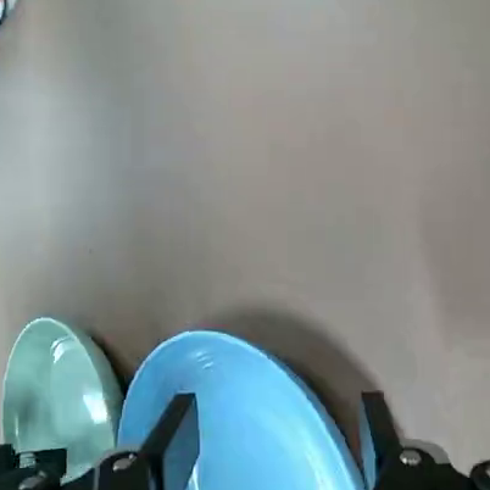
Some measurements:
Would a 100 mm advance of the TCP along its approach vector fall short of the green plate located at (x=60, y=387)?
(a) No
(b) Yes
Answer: (b) Yes
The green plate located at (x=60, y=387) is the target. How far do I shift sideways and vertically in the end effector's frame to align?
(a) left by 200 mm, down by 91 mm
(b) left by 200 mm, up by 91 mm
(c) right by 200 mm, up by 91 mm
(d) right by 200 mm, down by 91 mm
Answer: (a) left by 200 mm, down by 91 mm
